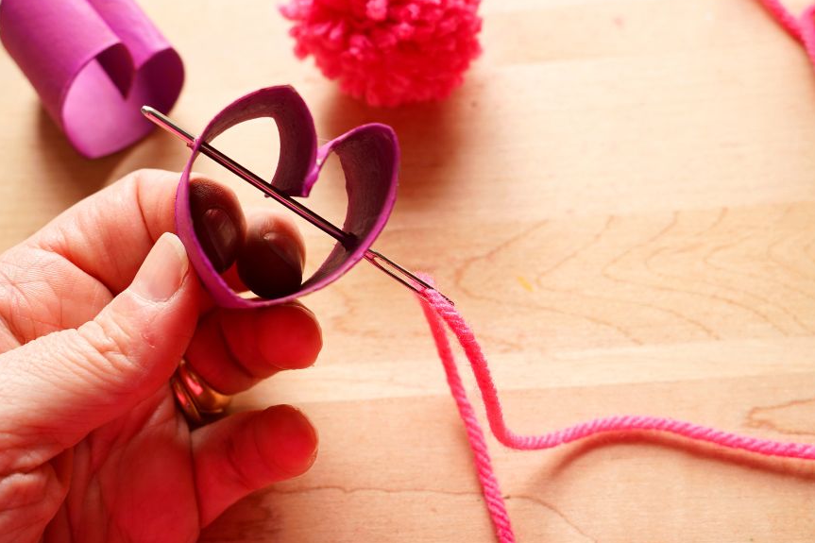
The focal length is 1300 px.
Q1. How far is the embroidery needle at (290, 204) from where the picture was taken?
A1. 26.7 cm.

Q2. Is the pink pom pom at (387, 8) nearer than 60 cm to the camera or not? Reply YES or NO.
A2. YES.

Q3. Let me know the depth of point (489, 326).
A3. 33.6 cm.

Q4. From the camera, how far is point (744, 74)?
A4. 36.5 cm.

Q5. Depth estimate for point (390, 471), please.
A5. 32.3 cm.

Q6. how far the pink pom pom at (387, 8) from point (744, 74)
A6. 10.7 cm.

